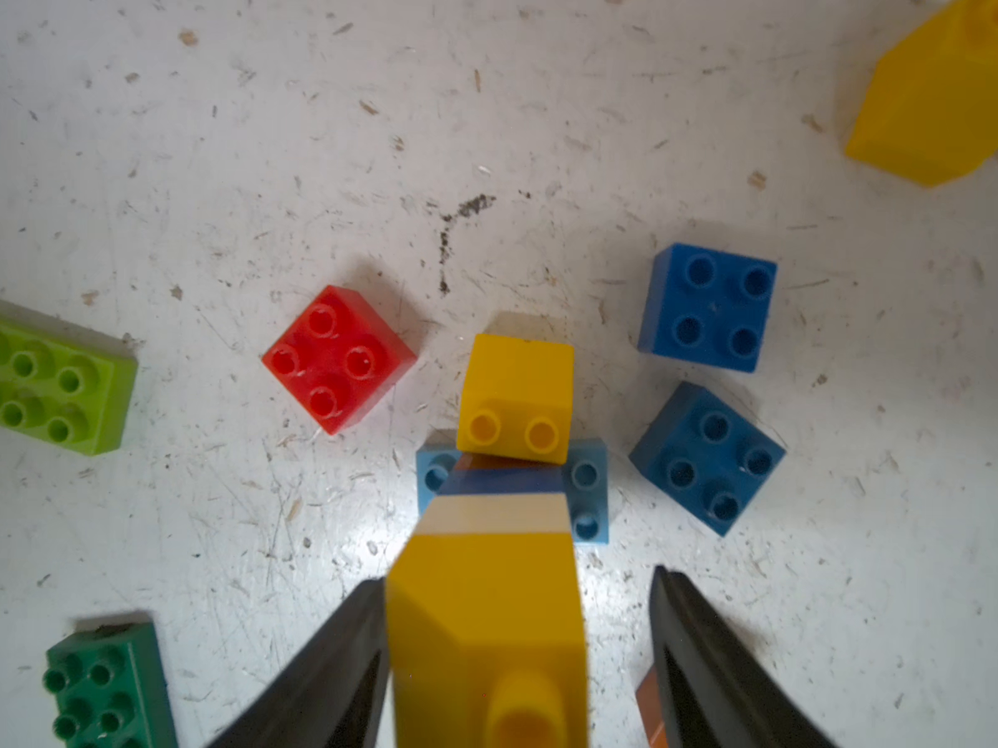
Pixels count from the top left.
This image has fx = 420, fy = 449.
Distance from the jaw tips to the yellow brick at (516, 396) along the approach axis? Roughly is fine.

4 cm

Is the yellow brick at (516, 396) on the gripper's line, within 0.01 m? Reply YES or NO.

NO

